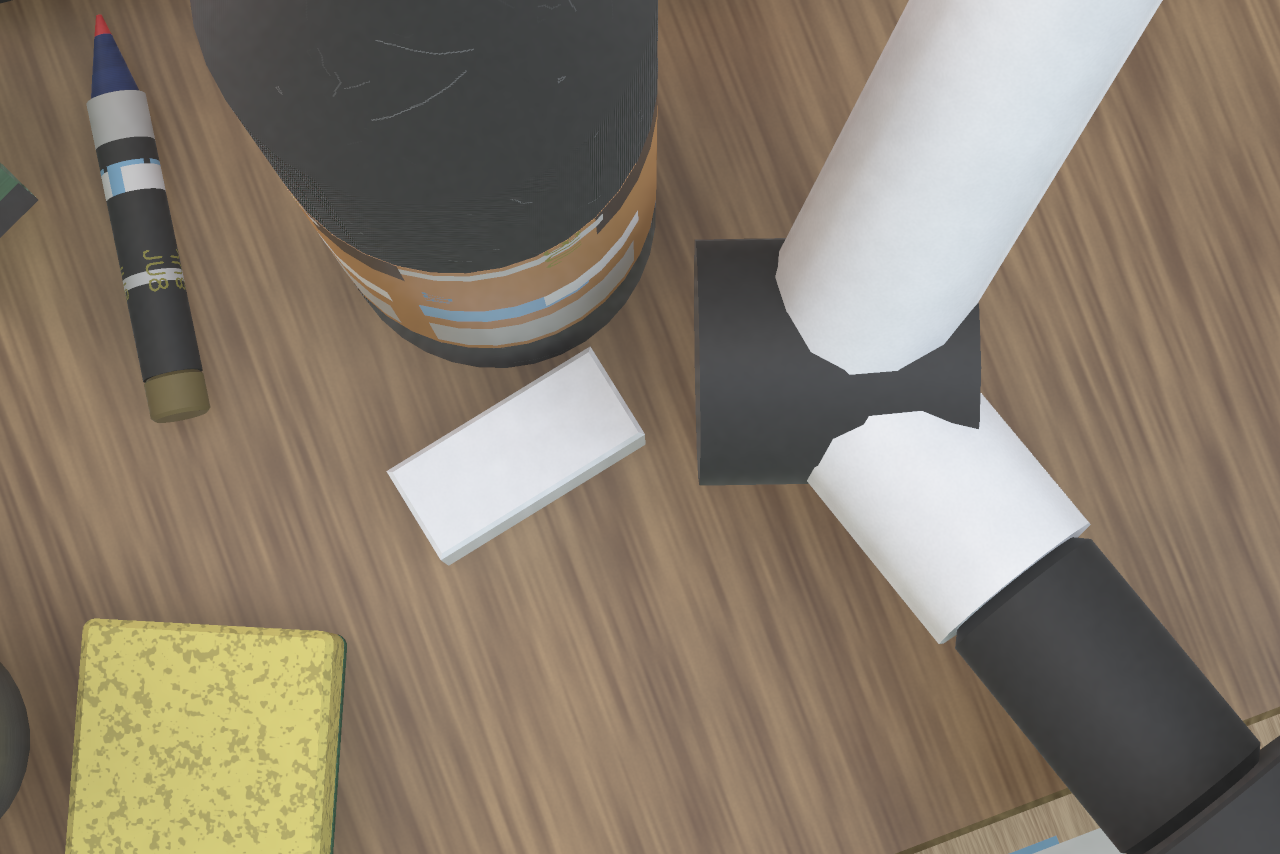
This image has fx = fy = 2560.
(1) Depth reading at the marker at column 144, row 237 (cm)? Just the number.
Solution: 69.2
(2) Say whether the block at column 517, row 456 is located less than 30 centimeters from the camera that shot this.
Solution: nope
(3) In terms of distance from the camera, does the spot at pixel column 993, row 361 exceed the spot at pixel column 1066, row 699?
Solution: yep
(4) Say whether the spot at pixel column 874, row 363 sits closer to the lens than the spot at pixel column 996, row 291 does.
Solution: yep
